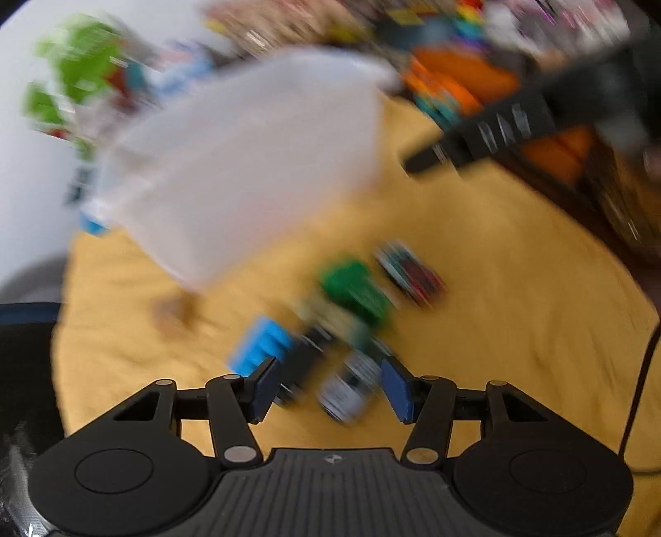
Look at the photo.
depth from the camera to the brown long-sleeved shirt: can't see any brown long-sleeved shirt
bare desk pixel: can't see any bare desk
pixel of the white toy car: (347, 388)
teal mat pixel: not in view
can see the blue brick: Y
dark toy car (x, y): (302, 368)
